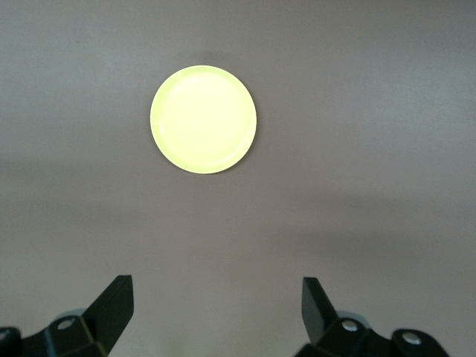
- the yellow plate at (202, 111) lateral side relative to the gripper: left
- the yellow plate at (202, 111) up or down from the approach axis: up
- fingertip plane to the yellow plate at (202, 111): 36.2 centimetres
